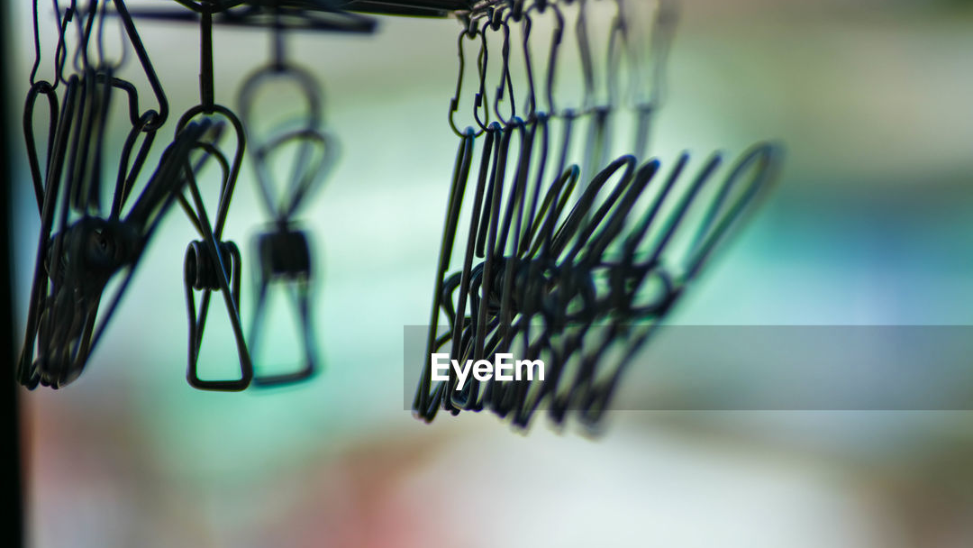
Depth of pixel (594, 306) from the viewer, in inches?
Close to 9.4 in.
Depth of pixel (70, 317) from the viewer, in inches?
Close to 9.4 in.
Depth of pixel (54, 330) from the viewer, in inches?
Close to 9.7 in.
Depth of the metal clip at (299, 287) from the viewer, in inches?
Close to 11.4 in.
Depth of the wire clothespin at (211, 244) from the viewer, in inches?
Close to 9.4 in.
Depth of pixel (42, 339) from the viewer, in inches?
Close to 9.7 in.
